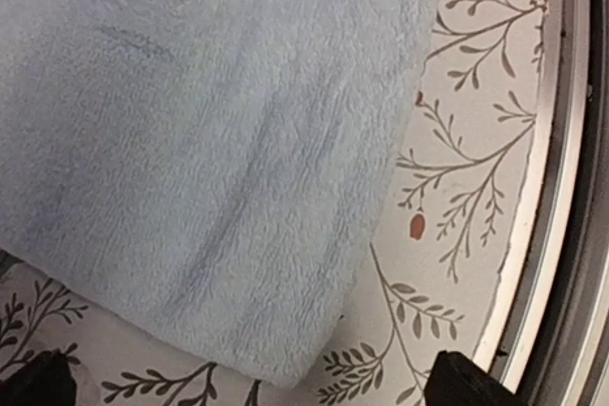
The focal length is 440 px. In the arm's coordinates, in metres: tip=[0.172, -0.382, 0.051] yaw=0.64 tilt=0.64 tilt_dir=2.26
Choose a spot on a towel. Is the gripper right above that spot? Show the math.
Towel: at (141, 65)
Going straight down, the gripper lands at: (255, 342)
Gap right in the picture ≈ -0.038 m
Gap up in the picture ≈ 0.092 m
Picture right, in the arm's axes = (cos(yaw), sin(yaw)) = (cos(0.64), sin(0.64)) = (0.802, 0.597)
Picture up, in the arm's axes = (-sin(yaw), cos(yaw)) = (-0.597, 0.802)
Move = gap right × picture right + gap up × picture up = -0.038 × (0.802, 0.597) + 0.092 × (-0.597, 0.802) = (-0.085, 0.051) m
Target = tip + move = (0.172, -0.382) + (-0.085, 0.051) = (0.087, -0.331) m
Distance to move = √((-0.085)² + 0.051²) = 0.099 m
Lined up (within 0.02 m)? 0.099 ≥ 0.02, so no
